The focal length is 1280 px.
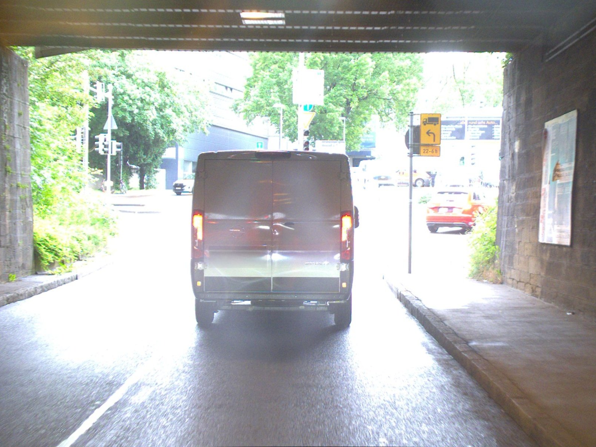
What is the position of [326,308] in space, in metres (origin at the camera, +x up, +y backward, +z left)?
(-1.04, -15.63, -0.35)

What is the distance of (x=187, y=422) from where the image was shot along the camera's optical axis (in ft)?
29.9

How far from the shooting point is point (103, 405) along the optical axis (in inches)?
387

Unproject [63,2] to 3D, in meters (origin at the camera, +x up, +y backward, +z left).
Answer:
(3.17, -18.49, 3.39)

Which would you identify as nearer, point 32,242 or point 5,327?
point 5,327

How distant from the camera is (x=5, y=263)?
68.9 feet

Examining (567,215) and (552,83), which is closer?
(567,215)

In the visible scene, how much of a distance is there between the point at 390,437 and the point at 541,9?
11.1 meters

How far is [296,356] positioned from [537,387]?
380 centimetres

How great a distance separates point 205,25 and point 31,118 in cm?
492

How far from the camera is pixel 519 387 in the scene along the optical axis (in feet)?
32.6

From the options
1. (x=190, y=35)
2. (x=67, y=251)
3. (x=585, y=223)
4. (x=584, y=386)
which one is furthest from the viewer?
(x=67, y=251)

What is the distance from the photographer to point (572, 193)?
57.8ft

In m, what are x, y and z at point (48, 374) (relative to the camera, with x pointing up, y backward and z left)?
(-1.35, -11.48, 2.23)

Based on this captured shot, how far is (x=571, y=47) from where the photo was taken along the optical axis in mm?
18259

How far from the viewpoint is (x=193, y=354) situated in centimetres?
1330

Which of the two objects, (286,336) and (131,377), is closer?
(131,377)

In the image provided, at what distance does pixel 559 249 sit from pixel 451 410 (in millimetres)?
9156

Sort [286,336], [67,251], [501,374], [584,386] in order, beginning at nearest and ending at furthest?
1. [584,386]
2. [501,374]
3. [286,336]
4. [67,251]

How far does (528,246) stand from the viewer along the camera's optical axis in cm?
2134

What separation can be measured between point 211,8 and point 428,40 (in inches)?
177

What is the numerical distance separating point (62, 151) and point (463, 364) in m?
21.4

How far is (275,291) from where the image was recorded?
15280mm
